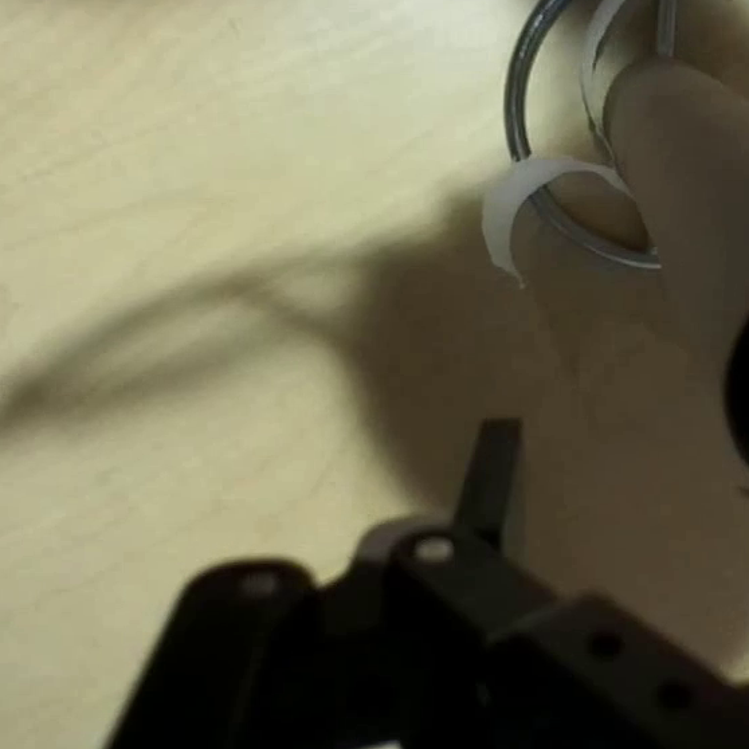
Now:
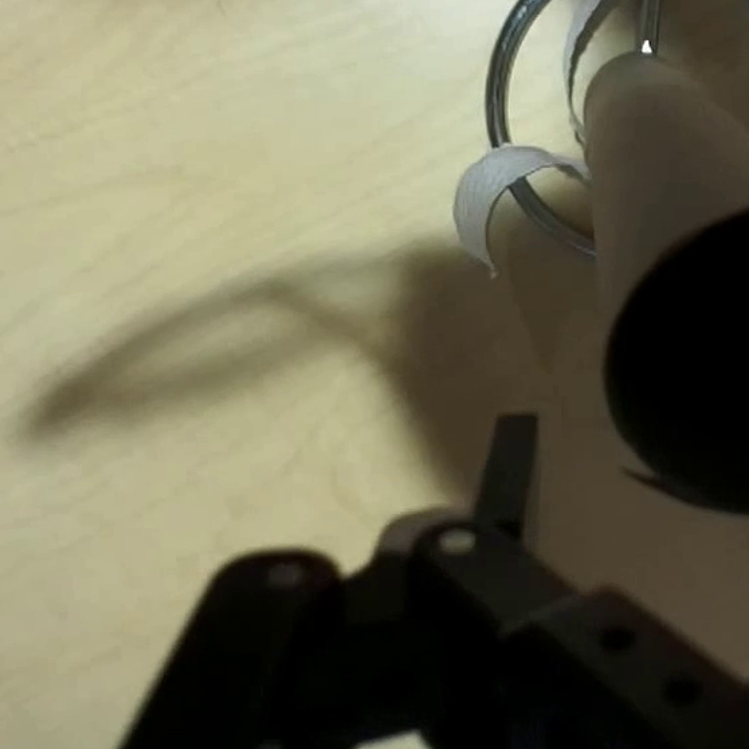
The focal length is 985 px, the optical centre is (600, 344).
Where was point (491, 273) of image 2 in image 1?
[520, 284]
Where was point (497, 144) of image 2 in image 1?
[520, 153]
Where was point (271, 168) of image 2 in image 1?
[290, 186]
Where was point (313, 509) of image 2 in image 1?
[342, 527]
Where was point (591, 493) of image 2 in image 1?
[620, 498]
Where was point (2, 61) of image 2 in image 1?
[13, 89]
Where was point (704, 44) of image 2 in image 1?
[721, 45]
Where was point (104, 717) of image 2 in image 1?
hidden
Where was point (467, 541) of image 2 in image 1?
on the gripper
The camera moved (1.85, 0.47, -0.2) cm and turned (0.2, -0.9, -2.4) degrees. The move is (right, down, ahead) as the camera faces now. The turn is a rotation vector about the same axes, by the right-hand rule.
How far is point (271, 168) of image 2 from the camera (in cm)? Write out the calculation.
Same point in image 1: (290, 186)
Lens distortion: small
With the camera's turn undone = (290, 186) rotated by (-0.2, 0.9, 2.4) degrees = (314, 178)
Shift in x = 314 − 271 = 43 px
Pixels from centre = 314 − 600 = -286 px
Depth = (focal length × move right − pixels from centre × move ahead) / shift = (985 × 1.85 − (-286) × (-0.2)) / 43 = (1822.25 − 57.2) / 43 = 1765.05 / 43 = 41.0 cm
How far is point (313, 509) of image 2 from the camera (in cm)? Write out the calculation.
Same point in image 1: (342, 527)
Lens distortion: small
With the camera's turn undone = (342, 527) rotated by (-0.2, 0.9, 2.4) degrees = (351, 519)
Shift in x = 351 − 313 = 38 px
Pixels from centre = 351 − 600 = -249 px
Depth = (focal length × move right − pixels from centre × move ahead) / shift = (985 × 1.85 − (-249) × (-0.2)) / 38 = (1822.25 − 49.8) / 38 = 1772.45 / 38 = 46.6 cm
